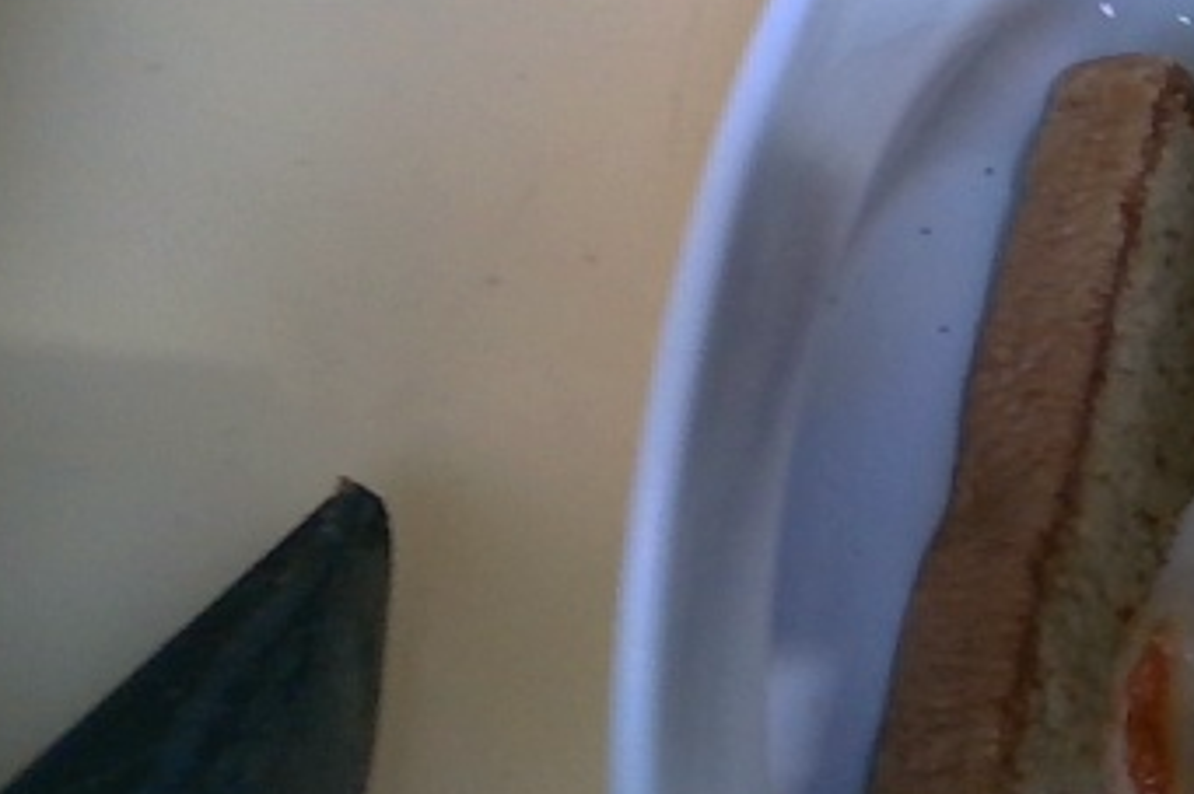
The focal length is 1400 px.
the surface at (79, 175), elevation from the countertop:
0.0 cm
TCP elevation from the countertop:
3.2 cm
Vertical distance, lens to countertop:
9.6 cm
